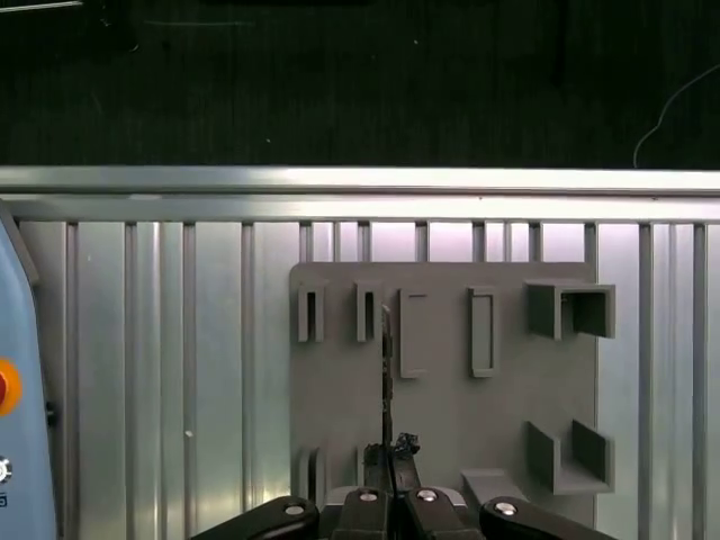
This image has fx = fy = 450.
(1) How far away does the grey fixture plate at [450, 416] sit from the point where this was shot (m)? Digits only.
Solution: 0.30
(2) Which is nearer to us in this shot, pixel [576, 99] or pixel [243, 386]?
Solution: pixel [243, 386]
(3) Compute the norm of the vector from pixel [576, 99] to the grey fixture plate at [450, 416]. (Unit: m) Digits only.
Solution: 1.11
(4) Estimate how far from the lens pixel [494, 164] is. (Unit: m) Digits only.
Solution: 1.11
(5) In this photo, does pixel [50, 177] lie less than 0.54 m from the point the shot was taken from? Return a boolean.
Solution: true
(6) what depth is pixel [581, 187] at
(Unit: m) Digits only.
Solution: 0.31
(7) Is pixel [177, 469] more distant from the camera than 0.65 m? Return a boolean.
Solution: false
(8) Estimate how far pixel [177, 469] lies from pixel [243, 386] in the physical scene. (Unit: m) Digits only.
Solution: 0.07
